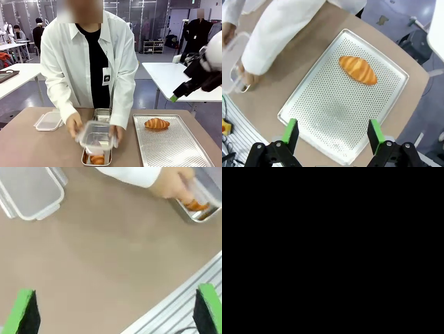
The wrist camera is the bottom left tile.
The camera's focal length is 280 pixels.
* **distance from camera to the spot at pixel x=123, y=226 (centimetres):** 70.1
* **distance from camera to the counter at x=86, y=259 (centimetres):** 67.5
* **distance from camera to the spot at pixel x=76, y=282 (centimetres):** 66.3
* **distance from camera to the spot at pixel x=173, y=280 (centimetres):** 69.3
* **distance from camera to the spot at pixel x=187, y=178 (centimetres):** 58.8
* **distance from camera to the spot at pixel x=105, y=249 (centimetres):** 68.5
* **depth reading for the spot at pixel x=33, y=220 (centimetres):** 67.4
